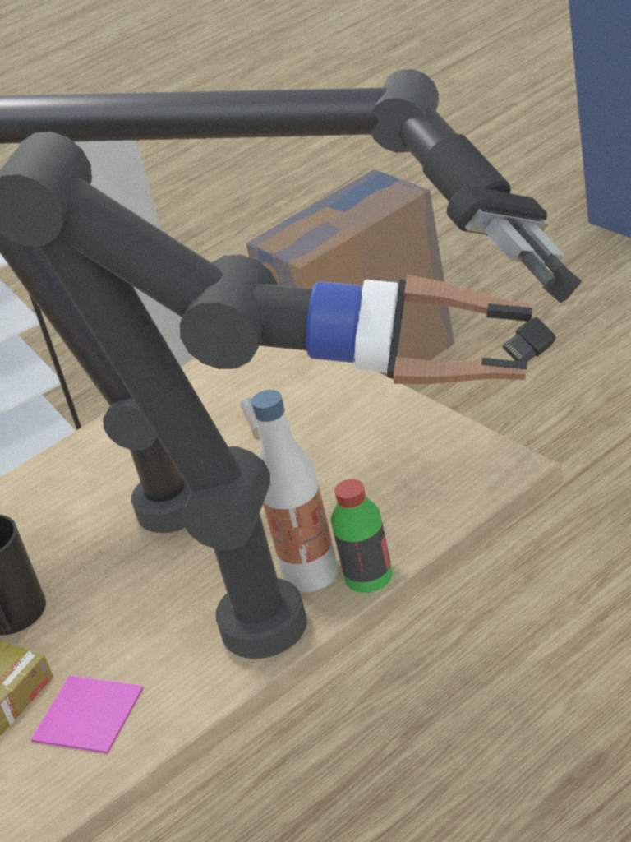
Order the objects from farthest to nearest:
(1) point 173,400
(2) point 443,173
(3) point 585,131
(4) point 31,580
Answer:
(3) point 585,131, (4) point 31,580, (2) point 443,173, (1) point 173,400

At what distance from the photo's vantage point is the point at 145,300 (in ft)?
10.102

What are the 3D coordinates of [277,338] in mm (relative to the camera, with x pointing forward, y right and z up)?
(1252, -32, 69)

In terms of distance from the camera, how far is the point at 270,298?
1.248 m

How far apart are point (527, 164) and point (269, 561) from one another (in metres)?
2.684

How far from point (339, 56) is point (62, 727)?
11.824 feet

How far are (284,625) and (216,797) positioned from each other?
1.049 metres

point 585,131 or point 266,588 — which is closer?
point 266,588

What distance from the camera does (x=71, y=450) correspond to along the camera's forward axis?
6.088 ft

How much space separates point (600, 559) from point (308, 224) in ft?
3.032

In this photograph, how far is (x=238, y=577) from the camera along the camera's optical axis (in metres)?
1.461

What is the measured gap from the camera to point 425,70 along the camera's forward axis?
455.1 centimetres

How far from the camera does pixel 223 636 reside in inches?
59.41

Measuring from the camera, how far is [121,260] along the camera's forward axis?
124.4 centimetres

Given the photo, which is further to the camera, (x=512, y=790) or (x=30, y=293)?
(x=512, y=790)

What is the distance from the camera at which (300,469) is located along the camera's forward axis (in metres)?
1.489

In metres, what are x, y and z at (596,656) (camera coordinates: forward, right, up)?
(2.536, 0.476, -0.398)

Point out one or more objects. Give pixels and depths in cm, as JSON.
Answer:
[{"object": "block", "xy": [563, 284], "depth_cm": 139.5}, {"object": "tile", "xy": [87, 714], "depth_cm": 148.3}]
